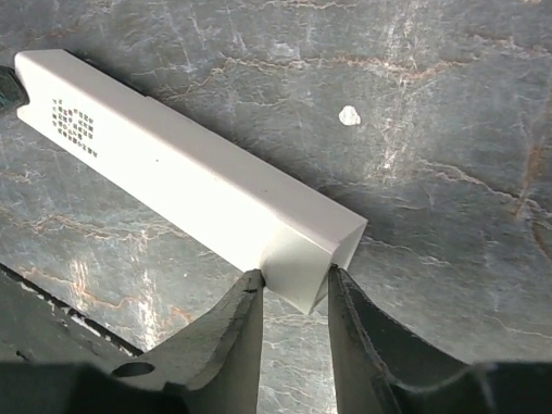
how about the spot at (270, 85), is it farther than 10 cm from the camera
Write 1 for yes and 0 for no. 1
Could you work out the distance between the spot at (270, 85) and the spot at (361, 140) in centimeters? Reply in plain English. Somewhere around 3.7 cm.
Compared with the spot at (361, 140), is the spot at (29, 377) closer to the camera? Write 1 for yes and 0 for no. 1
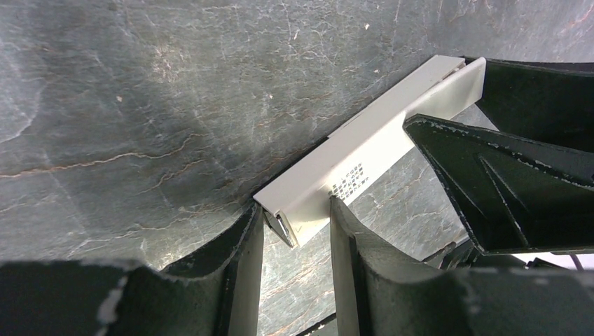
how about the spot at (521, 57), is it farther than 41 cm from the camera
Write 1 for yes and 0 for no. 0
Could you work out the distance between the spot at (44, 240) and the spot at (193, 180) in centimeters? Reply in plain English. Somewhere around 5.2 cm.
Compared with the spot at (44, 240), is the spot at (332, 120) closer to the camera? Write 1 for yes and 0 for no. 0
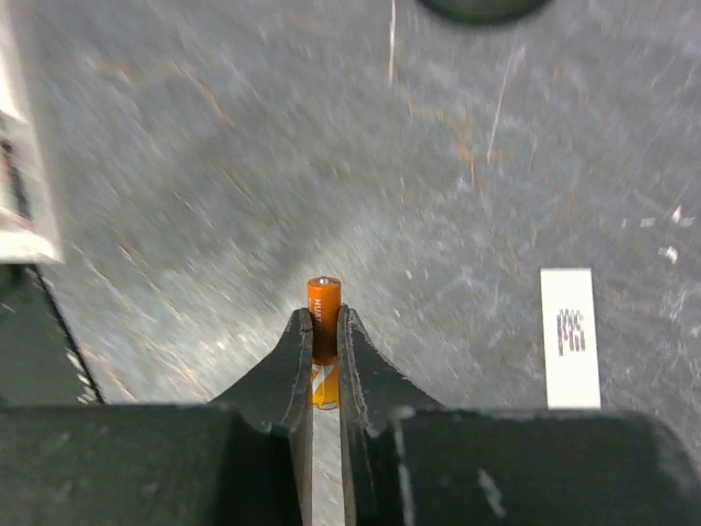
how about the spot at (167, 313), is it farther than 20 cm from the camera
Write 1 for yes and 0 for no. 1
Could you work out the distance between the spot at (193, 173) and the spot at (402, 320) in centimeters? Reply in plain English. Somewhere around 18.5 cm.
